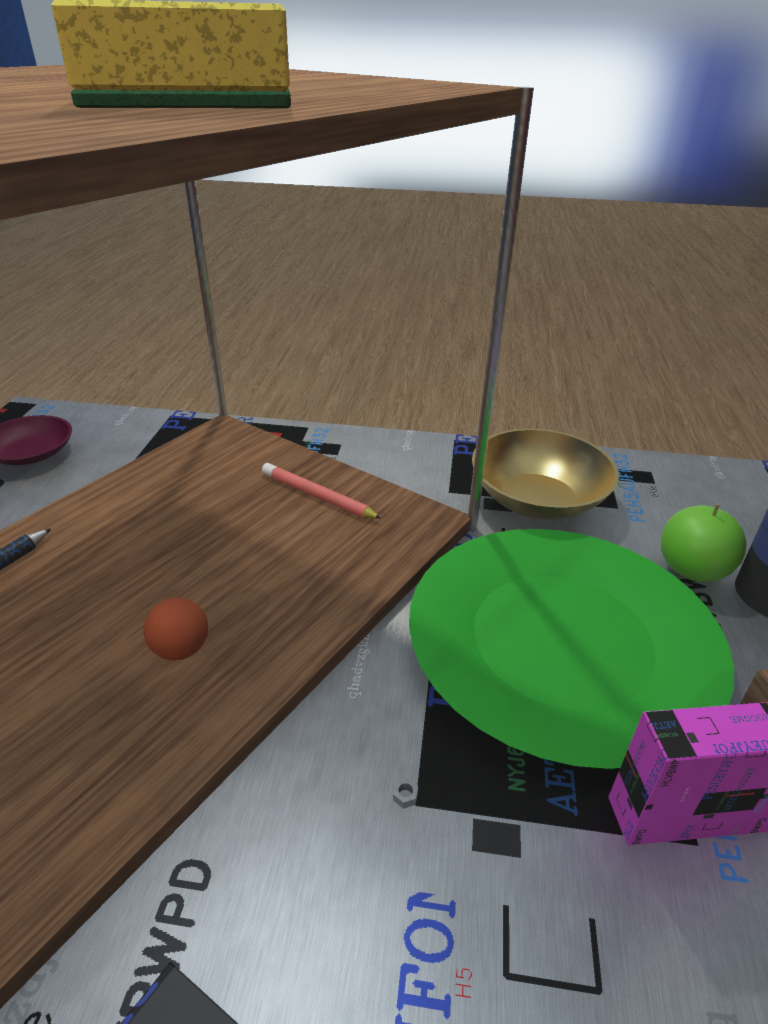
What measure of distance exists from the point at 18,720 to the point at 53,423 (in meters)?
0.370

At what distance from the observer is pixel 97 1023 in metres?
0.290

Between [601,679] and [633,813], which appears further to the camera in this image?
[601,679]

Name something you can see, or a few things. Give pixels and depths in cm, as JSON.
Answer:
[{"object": "plate", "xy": [564, 642], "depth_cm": 46.5}, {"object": "bowl", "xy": [547, 473], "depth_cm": 63.2}]

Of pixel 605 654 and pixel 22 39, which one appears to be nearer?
pixel 605 654

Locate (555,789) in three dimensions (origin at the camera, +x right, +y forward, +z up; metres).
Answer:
(0.098, 0.381, -0.158)

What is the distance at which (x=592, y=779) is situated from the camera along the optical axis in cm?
38.7

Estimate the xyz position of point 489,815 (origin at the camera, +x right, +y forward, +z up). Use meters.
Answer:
(0.058, 0.368, -0.167)

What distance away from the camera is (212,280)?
2924mm

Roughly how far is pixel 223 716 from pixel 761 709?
0.962 feet

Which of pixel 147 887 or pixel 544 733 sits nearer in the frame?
pixel 147 887

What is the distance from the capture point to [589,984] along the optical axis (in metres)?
0.305

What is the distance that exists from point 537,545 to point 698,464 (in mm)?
236

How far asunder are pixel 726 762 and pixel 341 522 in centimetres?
32.9

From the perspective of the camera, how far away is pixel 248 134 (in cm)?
23.4

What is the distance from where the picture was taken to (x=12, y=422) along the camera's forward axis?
66.8 centimetres

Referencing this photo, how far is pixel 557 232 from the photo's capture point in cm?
366.9

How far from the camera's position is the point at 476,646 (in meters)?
0.460
